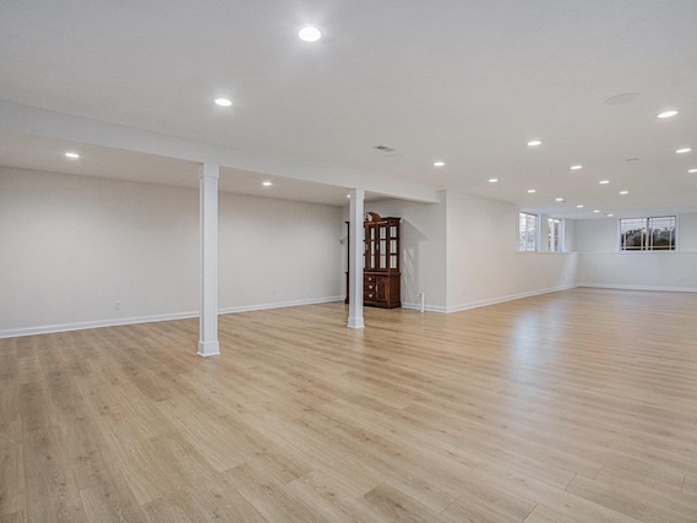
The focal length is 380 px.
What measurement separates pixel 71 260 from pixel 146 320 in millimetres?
1546

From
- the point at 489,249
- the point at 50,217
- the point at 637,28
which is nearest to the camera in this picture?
the point at 637,28

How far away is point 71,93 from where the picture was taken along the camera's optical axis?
10.5 feet

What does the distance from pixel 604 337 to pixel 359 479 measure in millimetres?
5268

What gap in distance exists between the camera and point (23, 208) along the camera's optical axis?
556 centimetres

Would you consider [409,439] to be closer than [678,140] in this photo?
Yes

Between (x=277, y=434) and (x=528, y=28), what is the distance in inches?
120

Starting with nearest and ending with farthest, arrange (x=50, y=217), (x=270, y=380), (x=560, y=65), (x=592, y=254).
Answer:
(x=560, y=65)
(x=270, y=380)
(x=50, y=217)
(x=592, y=254)

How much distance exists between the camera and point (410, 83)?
3051 mm

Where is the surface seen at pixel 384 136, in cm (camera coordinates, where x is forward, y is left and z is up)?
(444, -41, 147)

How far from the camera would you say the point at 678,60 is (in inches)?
105

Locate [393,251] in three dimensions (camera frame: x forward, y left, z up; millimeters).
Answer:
(8998, -1073, 233)

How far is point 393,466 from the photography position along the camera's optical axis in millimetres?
2202

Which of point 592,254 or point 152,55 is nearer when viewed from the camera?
point 152,55

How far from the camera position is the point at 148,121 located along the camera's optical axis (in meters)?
3.88

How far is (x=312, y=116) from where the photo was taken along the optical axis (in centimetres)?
380

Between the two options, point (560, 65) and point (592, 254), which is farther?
point (592, 254)

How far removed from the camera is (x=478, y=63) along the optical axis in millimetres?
2711

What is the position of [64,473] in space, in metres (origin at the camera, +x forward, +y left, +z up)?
(2.11, 1.61, -1.20)

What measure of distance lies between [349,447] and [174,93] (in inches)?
124

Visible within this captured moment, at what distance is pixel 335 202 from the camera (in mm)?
9316

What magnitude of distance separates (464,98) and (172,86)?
2.49m

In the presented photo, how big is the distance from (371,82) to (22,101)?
3128 mm
